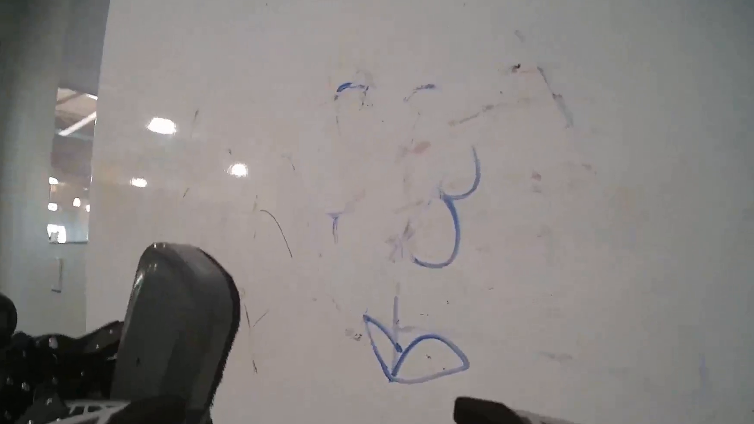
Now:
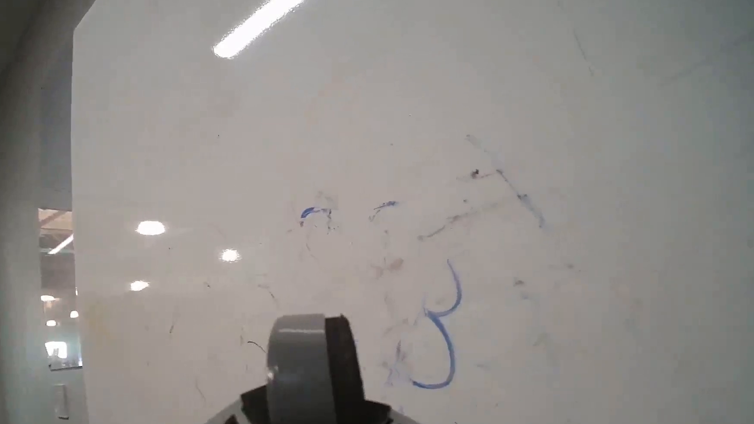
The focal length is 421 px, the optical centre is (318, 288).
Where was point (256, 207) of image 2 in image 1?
[292, 77]
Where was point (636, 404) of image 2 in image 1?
[622, 304]
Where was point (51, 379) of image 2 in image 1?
[49, 252]
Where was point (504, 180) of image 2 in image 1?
[542, 77]
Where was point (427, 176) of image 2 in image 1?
[470, 64]
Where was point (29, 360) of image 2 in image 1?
[28, 234]
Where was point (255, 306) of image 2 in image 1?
[274, 176]
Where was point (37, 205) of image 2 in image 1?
[58, 81]
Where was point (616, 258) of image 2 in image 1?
[631, 165]
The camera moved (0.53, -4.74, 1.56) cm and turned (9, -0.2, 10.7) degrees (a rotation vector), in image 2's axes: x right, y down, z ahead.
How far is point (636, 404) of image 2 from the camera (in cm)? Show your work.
Match in image 1: (622, 304)
Lens distortion: too large to triangulate
Depth ≈ 19.2 cm
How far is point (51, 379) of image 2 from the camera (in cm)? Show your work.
Match in image 1: (49, 252)
Lens distortion: too large to triangulate
Depth ≈ 176.1 cm
